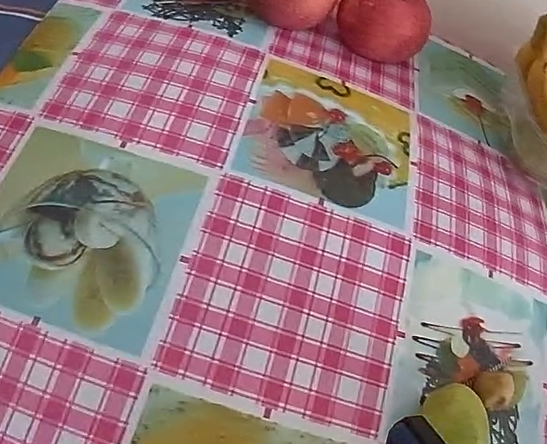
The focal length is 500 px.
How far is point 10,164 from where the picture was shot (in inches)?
10.33

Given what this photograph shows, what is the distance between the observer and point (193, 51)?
0.342m

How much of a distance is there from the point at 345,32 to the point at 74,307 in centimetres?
29.6

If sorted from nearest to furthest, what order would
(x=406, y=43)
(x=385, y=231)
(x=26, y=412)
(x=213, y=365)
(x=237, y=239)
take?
1. (x=26, y=412)
2. (x=213, y=365)
3. (x=237, y=239)
4. (x=385, y=231)
5. (x=406, y=43)

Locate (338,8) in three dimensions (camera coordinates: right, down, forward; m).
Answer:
(0.059, -0.175, 0.380)

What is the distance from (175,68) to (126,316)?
18.1cm

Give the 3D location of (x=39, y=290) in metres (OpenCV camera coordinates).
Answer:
(-0.117, 0.034, 0.230)

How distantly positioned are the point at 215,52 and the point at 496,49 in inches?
11.43

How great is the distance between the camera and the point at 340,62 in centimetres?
38.6

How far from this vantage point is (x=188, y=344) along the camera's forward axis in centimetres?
23.7

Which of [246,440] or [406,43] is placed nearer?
[246,440]

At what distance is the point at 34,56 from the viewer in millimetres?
310

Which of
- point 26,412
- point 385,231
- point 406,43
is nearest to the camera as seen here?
point 26,412

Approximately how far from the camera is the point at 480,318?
0.291m

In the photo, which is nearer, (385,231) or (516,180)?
(385,231)

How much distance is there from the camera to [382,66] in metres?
0.402

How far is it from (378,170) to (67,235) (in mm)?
200

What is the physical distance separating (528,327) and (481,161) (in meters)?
0.134

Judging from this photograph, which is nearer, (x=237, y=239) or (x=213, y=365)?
(x=213, y=365)

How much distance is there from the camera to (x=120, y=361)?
0.223m

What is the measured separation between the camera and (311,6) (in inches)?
14.32

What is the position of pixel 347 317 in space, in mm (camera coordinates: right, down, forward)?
(42, 52, 268)

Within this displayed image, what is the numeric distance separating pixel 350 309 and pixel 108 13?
0.280m
